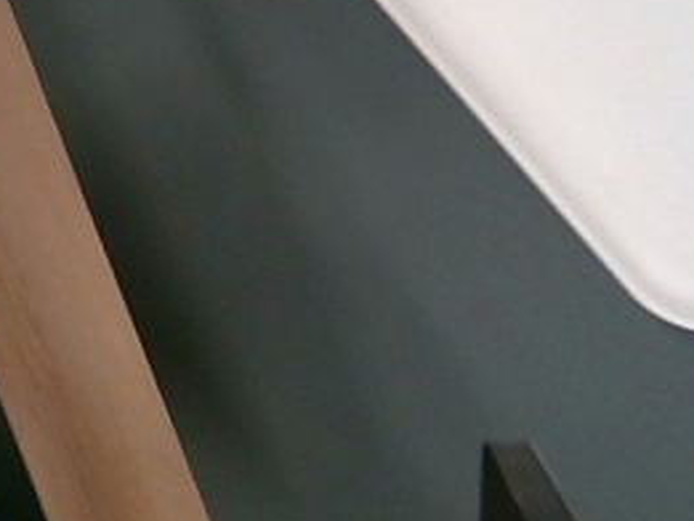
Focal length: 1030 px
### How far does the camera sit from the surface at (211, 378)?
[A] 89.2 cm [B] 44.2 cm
[B]

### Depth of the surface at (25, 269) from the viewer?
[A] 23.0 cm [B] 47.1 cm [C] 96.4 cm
[A]

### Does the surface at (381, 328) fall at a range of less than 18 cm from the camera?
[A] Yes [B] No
[B]

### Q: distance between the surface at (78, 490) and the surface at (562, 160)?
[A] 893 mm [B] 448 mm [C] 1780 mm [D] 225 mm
[D]

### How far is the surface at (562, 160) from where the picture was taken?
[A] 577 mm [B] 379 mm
[B]

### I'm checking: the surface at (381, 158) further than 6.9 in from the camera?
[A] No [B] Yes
[B]

